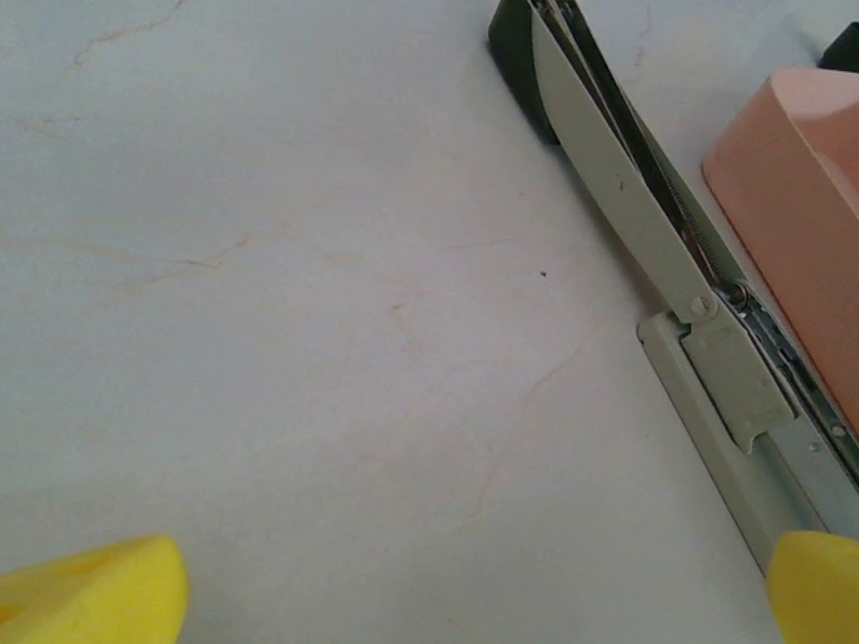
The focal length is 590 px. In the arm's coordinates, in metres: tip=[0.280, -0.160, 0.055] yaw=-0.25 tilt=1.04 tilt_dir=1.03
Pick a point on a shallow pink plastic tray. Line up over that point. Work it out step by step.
Shallow pink plastic tray: pixel (852, 244)
Where the gripper would land: (397, 594)
Gap right in the picture ≈ 0.146 m
Gap up in the picture ≈ 0.114 m
Picture right, in the arm's axes = (cos(yaw), sin(yaw)) = (cos(-0.25), sin(-0.25)) = (0.969, -0.247)
Picture up, in the arm's axes = (-sin(yaw), cos(yaw)) = (0.247, 0.969)
Move = gap right × picture right + gap up × picture up = 0.146 × (0.969, -0.247) + 0.114 × (0.247, 0.969) = (0.170, 0.074) m
New position = tip + move = (0.280, -0.160) + (0.170, 0.074) = (0.450, -0.086) m
Distance to move = √(0.170² + 0.074²) = 0.185 m
Lined up before moving (within 0.02 m)? 0.185 ≥ 0.02, so no
